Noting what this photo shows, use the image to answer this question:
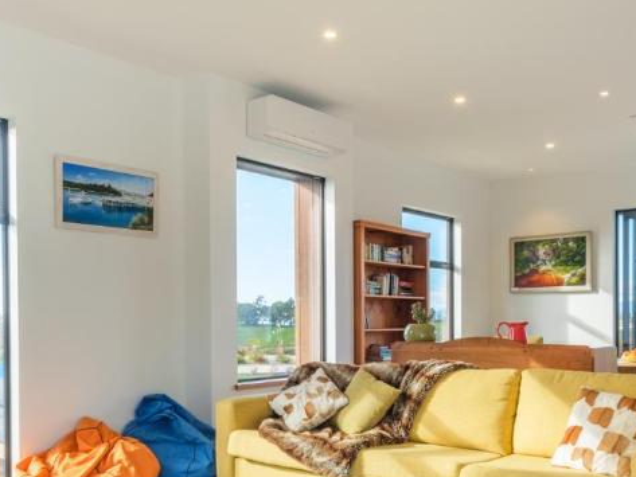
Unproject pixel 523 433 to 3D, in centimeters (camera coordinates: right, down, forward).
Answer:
(106, 101, 355)

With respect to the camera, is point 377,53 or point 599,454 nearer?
point 599,454

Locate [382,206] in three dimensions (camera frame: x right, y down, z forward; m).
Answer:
(0.66, -0.31, 7.35)

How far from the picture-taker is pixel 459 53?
4.94 meters

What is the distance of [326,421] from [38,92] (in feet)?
9.08

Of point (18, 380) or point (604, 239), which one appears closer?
point (18, 380)

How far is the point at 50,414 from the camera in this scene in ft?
14.3

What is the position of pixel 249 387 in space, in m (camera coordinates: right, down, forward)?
(-0.53, 1.16, 5.32)

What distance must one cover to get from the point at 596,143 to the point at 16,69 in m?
5.47

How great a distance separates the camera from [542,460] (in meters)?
3.34

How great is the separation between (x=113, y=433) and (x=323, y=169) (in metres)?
2.90

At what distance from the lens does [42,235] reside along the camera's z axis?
4.48 metres

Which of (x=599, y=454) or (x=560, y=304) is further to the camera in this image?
(x=560, y=304)

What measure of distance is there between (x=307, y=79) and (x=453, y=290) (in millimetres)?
3889

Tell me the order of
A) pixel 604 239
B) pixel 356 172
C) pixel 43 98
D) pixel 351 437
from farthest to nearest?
pixel 604 239
pixel 356 172
pixel 43 98
pixel 351 437

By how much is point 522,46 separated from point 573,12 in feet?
1.75

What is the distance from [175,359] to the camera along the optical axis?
17.1 ft

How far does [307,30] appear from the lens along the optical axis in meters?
4.57

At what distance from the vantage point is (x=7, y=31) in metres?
4.48

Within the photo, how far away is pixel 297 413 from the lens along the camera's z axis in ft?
13.3

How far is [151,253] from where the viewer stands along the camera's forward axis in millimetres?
5116

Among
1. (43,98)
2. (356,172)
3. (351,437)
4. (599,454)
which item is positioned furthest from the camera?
(356,172)

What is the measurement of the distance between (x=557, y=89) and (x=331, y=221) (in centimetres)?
210
